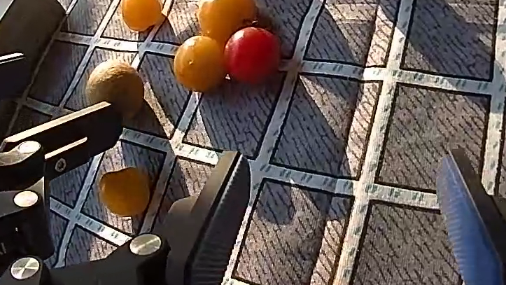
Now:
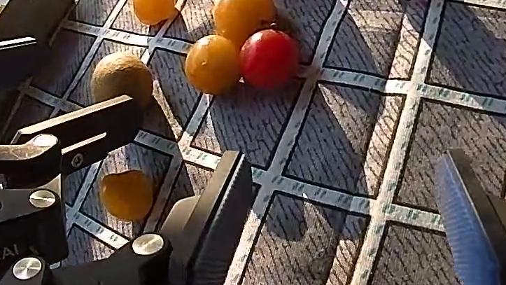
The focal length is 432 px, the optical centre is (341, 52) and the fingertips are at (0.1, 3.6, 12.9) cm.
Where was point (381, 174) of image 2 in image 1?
[362, 156]
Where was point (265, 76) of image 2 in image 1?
[249, 71]
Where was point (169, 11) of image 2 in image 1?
[156, 17]
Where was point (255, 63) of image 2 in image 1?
[239, 60]
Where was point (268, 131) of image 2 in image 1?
[254, 123]
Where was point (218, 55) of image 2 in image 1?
[203, 54]
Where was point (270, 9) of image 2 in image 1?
[251, 8]
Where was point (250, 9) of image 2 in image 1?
[232, 10]
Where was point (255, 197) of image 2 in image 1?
[249, 190]
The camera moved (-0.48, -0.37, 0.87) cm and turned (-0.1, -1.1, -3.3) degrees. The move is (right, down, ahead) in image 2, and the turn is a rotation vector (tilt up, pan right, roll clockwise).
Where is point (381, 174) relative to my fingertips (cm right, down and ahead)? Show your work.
Match in image 1: (362, 156)
Lens distortion: small
Without the rotation = (362, 156) rotated by (0.1, 1.1, 3.3) degrees = (364, 157)
Shift in x = 364 − 381 = -17 px
Pixels from centre = 364 − 341 = 23 px
Depth = (focal length × move right − pixels from centre × move ahead) ÷ shift = (432 × (-0.48) − 23 × 0.87) ÷ (-17) = (-207.36 − 20.01) ÷ (-17) = -227.37 ÷ (-17) = 13.4 cm
Right of the camera = (x − centre x) × depth ÷ focal length = (381 − 341) × 13.4 ÷ 432 = 1.2 cm
Down from the camera = (y − centre y) × depth ÷ focal length = (174 − 52) × 13.4 ÷ 432 = 3.8 cm
Offset = (right, down, depth) − fingertips = (1.2, 3.8, 13.4) − (0.1, 3.6, 12.9) = (1.1, 0.2, 0.5) cm
Would the fingertips close on that exact spot? yes
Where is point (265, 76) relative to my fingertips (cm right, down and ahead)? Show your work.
Match in image 1: (249, 71)
Lens distortion: small
Without the rotation = (249, 71) rotated by (0.1, 1.1, 3.3) degrees = (257, 65)
Shift in y = 65 − 76 = -11 px
Pixels from centre = 65 − 52 = 13 px
Depth = (focal length × move down − pixels from centre × move ahead) ÷ shift = (432 × (-0.37) − 13 × 0.87) ÷ (-11) = (-159.84 − 11.31) ÷ (-11) = -171.15 ÷ (-11) = 15.6 cm
Right of the camera = (x − centre x) × depth ÷ focal length = (265 − 341) × 15.6 ÷ 432 = -2.7 cm
Down from the camera = (y − centre y) × depth ÷ focal length = (76 − 52) × 15.6 ÷ 432 = 0.9 cm
Offset = (right, down, depth) − fingertips = (-2.7, 0.9, 15.6) − (0.1, 3.6, 12.9) = (-2.8, -2.7, 2.7) cm
Would the fingertips close on that exact spot? no
